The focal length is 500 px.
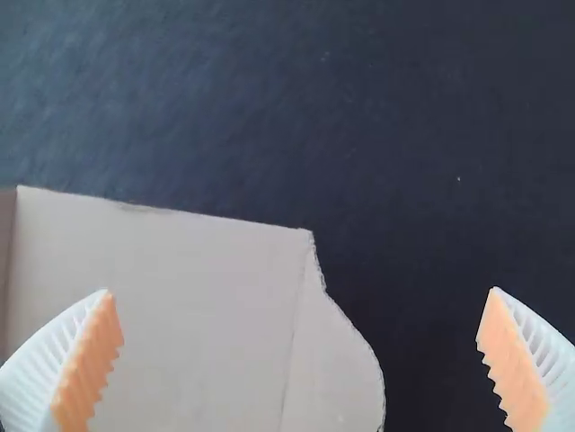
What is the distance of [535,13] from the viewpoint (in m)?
0.299

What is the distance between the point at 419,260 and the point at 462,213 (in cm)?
3.9

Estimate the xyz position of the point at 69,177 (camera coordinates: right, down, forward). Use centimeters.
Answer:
(-17.2, -3.8, 34.2)

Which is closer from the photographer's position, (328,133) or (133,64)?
(328,133)

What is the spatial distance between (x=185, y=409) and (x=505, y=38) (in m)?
0.310

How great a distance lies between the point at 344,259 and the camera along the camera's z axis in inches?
11.56

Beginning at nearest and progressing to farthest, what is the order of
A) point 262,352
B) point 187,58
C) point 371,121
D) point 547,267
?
1. point 262,352
2. point 547,267
3. point 371,121
4. point 187,58

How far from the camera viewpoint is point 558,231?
27.1 cm

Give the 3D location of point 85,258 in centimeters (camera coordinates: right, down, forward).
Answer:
(-9.8, 1.5, 21.3)

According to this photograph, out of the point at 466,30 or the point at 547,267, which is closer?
the point at 547,267

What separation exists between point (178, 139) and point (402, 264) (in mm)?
171

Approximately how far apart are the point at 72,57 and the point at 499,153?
13.72 inches

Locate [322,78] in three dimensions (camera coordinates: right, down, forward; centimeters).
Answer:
(1.9, -9.9, 31.8)

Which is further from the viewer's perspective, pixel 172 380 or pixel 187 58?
pixel 187 58

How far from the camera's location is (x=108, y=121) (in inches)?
13.55

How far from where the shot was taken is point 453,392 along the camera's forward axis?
26.6 cm

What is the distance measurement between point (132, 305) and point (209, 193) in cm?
12.6

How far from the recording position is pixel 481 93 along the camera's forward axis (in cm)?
29.7

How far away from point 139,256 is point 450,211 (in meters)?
0.181

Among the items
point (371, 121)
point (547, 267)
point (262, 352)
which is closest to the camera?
point (262, 352)

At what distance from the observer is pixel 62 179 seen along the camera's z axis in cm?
34.3

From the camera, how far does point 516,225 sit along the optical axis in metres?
0.277

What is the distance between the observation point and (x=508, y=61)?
0.297 metres
